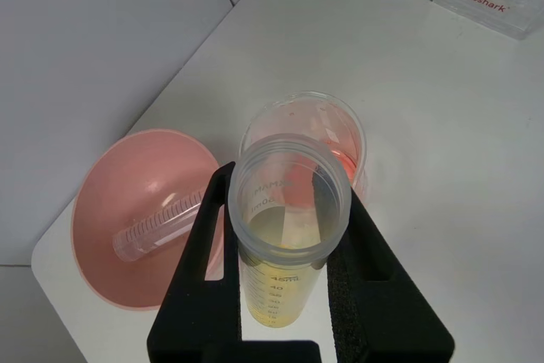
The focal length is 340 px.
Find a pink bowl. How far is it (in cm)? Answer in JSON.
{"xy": [158, 164], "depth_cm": 32.5}
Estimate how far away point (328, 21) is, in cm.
34.8
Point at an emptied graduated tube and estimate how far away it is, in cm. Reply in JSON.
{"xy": [158, 229], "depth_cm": 30.5}
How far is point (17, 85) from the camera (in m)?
0.279
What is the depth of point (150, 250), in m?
0.315
